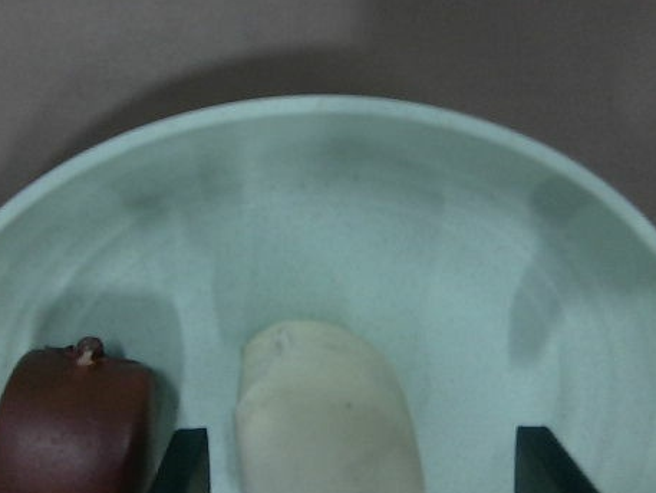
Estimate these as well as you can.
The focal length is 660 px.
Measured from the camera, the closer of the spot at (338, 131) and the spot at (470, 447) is the spot at (338, 131).
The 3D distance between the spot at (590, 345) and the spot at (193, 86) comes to 4.7 inches.
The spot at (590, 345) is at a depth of 6.8 inches.
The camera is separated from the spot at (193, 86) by 5.8 inches.
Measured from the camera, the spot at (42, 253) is 5.8 inches away.
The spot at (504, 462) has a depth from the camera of 7.7 inches.
